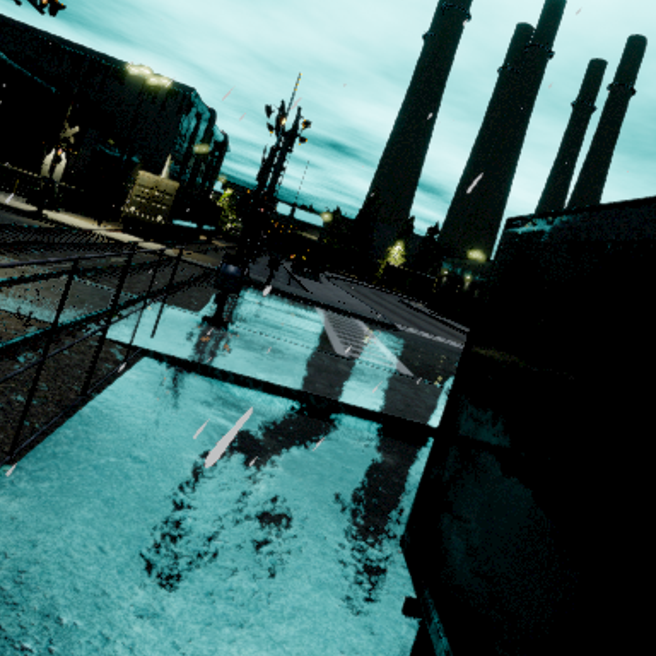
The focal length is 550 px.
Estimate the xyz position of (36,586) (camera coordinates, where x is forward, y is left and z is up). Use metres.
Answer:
(4.48, 2.05, -1.83)

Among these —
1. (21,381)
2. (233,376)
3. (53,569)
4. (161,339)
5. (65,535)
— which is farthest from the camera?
(161,339)

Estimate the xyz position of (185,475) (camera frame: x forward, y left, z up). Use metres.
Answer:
(7.13, 1.67, -1.74)

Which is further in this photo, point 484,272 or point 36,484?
point 484,272

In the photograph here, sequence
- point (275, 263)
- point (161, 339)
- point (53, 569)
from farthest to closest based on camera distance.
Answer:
point (275, 263) → point (161, 339) → point (53, 569)

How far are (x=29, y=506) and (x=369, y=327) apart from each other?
83.2 ft

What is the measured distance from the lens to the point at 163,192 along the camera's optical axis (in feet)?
120

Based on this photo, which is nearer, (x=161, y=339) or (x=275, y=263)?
(x=161, y=339)

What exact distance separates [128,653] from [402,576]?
3.16 meters

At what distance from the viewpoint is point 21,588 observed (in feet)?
14.5

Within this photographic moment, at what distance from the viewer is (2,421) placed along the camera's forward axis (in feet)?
21.6

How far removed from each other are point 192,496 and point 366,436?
16.6ft

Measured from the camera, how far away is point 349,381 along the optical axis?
13628 millimetres

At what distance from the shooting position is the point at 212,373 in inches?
443

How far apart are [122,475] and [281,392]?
516cm

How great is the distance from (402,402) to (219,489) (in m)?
6.68

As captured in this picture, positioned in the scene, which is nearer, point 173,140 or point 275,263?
point 275,263

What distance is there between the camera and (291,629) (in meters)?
5.22

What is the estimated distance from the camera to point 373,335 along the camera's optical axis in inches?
1056

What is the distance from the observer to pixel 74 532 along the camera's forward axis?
17.1 feet

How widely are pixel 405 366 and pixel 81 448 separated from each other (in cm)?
1494

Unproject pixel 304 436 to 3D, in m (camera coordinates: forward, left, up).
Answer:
(10.28, 0.35, -1.91)

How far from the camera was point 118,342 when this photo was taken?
11021 millimetres
